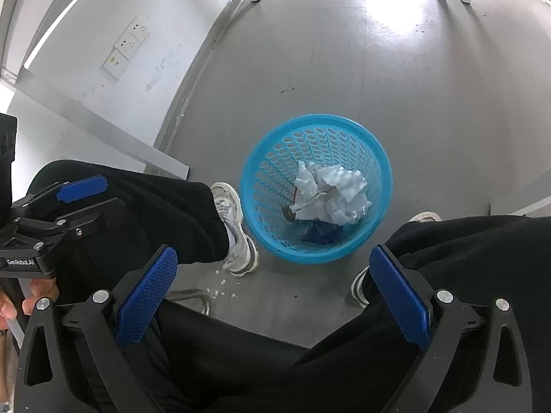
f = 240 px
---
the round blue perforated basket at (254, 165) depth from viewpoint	46.6 cm.
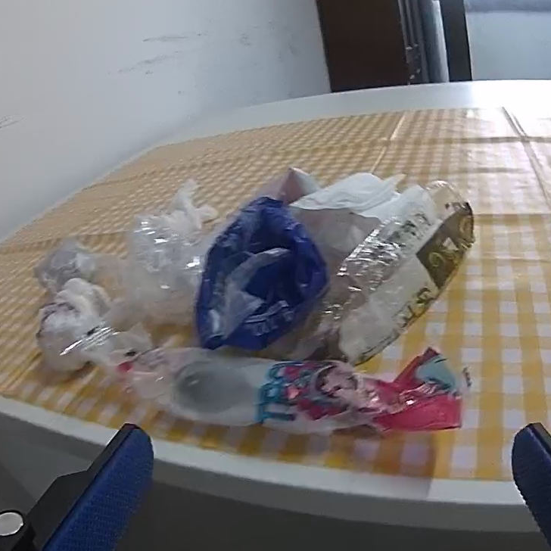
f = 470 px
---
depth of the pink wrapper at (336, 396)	19.7 cm.
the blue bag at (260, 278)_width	8.7 cm.
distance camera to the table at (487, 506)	16.3 cm.
